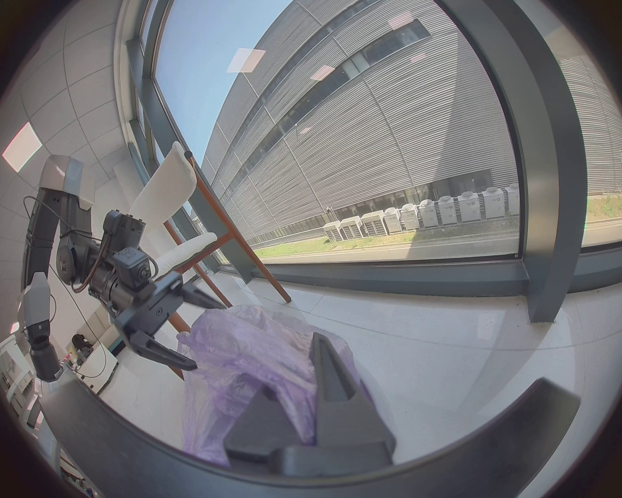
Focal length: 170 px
Query: how far apart the surface at (362,297) and the surface at (445,307)
A. 62 millimeters B. 125 millimeters C. 253 millimeters D. 30 millimeters
Result: C.
Query: how far apart the surface at (452,241) and the surface at (338,297)
A. 94 millimeters B. 401 millimeters C. 194 millimeters
Result: B.
Query: how far apart the surface at (450,243) and the surface at (188,160)
A. 797 millimeters B. 526 millimeters C. 1209 millimeters
Result: A.
Query: the surface at (338,297) further than 200 millimeters from cam
A. Yes B. No
Result: A.
Query: what depth is the surface at (362,297) at
A. 741 millimeters B. 528 millimeters
Result: B.
Query: Does the surface at (402,351) lie farther from the camera than the surface at (452,241)?
A. Yes B. No
Result: B.
Query: Of the surface at (445,307) and the surface at (188,160), which lies nearer to the camera?
A. the surface at (188,160) B. the surface at (445,307)
Result: B.
